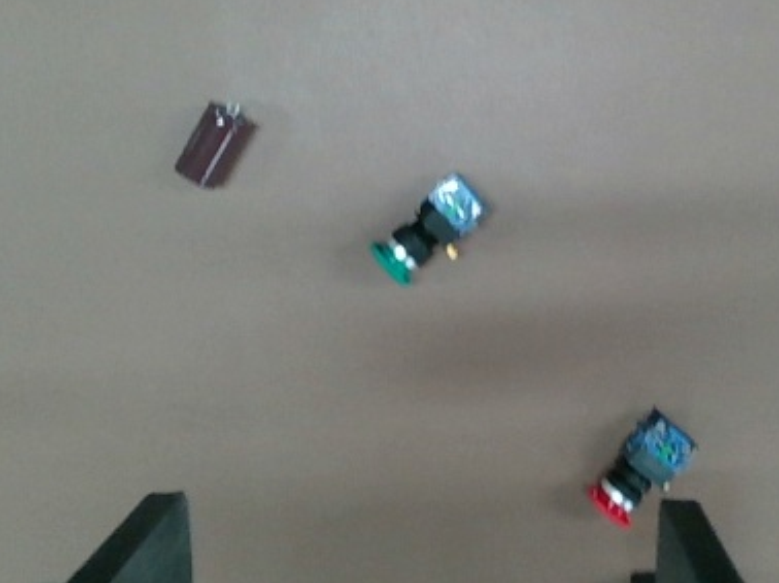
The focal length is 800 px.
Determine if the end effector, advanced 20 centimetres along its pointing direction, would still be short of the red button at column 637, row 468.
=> Yes
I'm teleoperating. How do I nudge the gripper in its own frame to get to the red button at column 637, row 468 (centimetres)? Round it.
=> The TCP reaches the red button at column 637, row 468 after a tool-frame translation of 12 centimetres right, 15 centimetres down and 36 centimetres forward.
